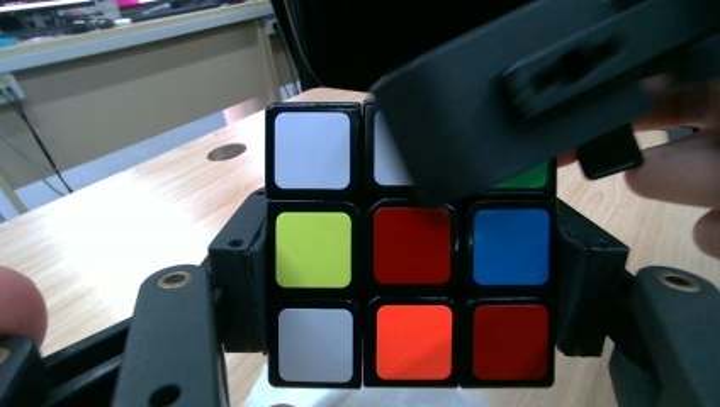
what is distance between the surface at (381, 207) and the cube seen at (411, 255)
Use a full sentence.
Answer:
In the real scene, the surface at (381, 207) and the cube seen at (411, 255) are separated by 1.2 centimeters, point to point.
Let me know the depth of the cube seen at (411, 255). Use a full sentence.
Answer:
From the lens, the cube seen at (411, 255) is about 7.7 centimeters away.
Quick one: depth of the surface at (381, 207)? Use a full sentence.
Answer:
Along the camera's viewing axis, the surface at (381, 207) is 7.6 centimeters out.
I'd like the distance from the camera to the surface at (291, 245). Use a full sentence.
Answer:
Measured from the camera, the surface at (291, 245) is 7.8 centimeters away.
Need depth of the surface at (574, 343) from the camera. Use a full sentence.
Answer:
From the viewpoint of this photo, the surface at (574, 343) is 7.3 centimeters away.
